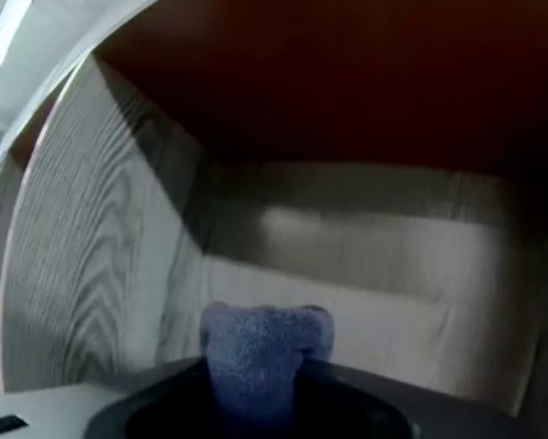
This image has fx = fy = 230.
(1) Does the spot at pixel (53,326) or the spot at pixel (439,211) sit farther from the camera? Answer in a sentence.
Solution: Between the spot at pixel (439,211) and the spot at pixel (53,326), the one that lies farther from the camera is the spot at pixel (439,211).
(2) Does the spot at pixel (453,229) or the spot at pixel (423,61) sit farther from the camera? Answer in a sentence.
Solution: Between the spot at pixel (423,61) and the spot at pixel (453,229), the one that lies farther from the camera is the spot at pixel (453,229).
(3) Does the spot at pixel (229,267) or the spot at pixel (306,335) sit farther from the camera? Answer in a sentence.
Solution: Between the spot at pixel (306,335) and the spot at pixel (229,267), the one that lies farther from the camera is the spot at pixel (229,267).
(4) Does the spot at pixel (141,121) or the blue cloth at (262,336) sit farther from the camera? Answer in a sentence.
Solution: Between the blue cloth at (262,336) and the spot at pixel (141,121), the one that lies farther from the camera is the spot at pixel (141,121).
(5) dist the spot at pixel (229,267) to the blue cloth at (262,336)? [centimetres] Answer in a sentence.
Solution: The real-world distance between the spot at pixel (229,267) and the blue cloth at (262,336) is approximately 11.2cm.
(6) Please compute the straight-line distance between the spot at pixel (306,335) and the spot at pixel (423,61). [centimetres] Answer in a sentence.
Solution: The Euclidean distance from the spot at pixel (306,335) to the spot at pixel (423,61) measures 11.6cm.
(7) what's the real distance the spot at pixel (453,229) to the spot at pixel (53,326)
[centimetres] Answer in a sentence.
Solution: The spot at pixel (453,229) and the spot at pixel (53,326) are 23.4cm apart.
